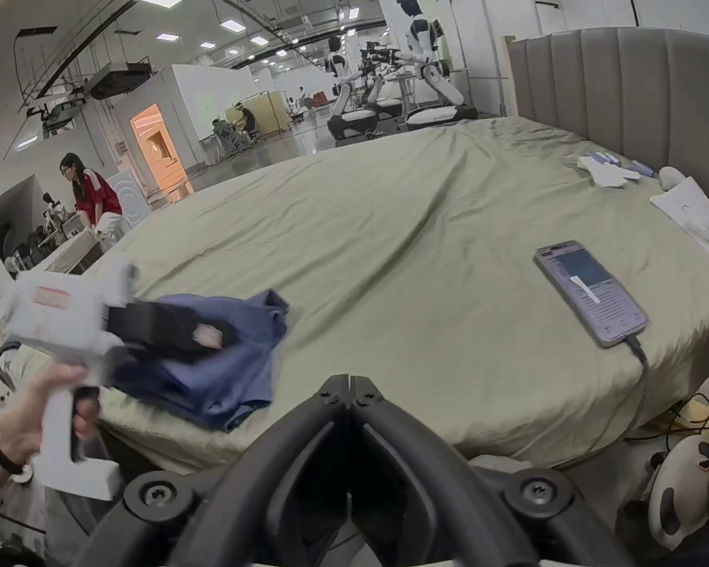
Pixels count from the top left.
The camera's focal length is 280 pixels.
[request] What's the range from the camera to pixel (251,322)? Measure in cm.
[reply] 27.2
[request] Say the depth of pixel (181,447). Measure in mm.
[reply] 213
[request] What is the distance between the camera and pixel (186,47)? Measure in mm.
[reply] 5145
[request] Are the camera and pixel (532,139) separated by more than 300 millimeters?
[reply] yes
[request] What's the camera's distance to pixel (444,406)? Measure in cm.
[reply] 19.4
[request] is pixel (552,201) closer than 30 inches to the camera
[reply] yes
